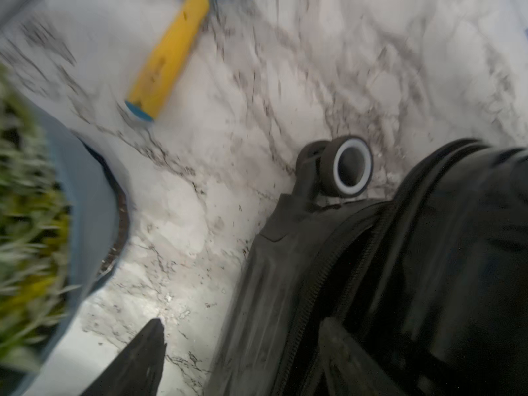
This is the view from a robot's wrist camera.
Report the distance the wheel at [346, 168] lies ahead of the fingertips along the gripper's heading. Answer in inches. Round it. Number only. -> 5
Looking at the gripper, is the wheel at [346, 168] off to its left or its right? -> right
